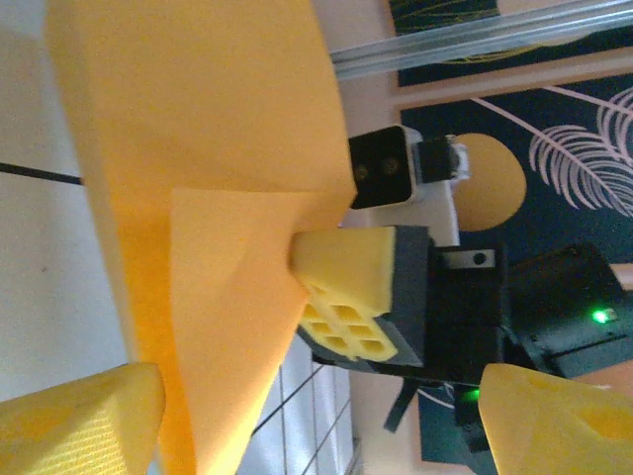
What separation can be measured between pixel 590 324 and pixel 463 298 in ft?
0.306

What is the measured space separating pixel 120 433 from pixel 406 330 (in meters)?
0.099

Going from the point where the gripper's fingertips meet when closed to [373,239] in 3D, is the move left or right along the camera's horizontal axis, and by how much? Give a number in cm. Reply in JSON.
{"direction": "right", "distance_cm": 1.9}

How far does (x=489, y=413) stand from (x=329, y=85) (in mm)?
132

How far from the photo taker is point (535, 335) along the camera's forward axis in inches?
8.73

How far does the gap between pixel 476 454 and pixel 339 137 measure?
21.4 centimetres

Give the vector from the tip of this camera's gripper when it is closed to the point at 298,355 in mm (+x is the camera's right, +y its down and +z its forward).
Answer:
(-21, 103, 370)

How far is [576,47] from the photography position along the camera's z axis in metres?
0.660

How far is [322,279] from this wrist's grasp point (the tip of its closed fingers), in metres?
0.044

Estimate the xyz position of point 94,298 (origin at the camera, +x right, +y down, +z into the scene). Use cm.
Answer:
(-11.4, 3.0, 20.0)

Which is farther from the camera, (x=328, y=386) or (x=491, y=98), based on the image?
(x=491, y=98)

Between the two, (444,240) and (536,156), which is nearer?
(444,240)

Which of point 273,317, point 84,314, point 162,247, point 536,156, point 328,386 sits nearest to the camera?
point 162,247

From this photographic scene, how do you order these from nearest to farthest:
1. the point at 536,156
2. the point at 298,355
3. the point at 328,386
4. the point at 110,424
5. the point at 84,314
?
the point at 110,424
the point at 84,314
the point at 298,355
the point at 328,386
the point at 536,156

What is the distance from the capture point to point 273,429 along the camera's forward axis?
38.8 centimetres

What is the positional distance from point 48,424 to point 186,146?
7.4 centimetres

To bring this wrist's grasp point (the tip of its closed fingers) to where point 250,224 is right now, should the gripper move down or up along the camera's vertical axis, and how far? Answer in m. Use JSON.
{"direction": "up", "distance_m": 0.039}

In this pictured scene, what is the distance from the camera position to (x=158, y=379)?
91 mm

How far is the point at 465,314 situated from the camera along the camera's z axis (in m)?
0.172

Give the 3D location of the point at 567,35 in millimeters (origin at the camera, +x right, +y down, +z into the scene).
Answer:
(427, -346, 655)

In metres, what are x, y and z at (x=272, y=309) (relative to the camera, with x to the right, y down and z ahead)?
(-0.013, 0.021, 0.119)

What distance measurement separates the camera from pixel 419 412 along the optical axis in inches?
28.05

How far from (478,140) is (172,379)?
28.46 inches

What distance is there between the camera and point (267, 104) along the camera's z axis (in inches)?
5.35

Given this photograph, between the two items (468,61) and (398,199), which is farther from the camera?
(468,61)

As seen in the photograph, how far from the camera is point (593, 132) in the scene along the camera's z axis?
650 millimetres

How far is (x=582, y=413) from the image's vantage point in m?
0.069
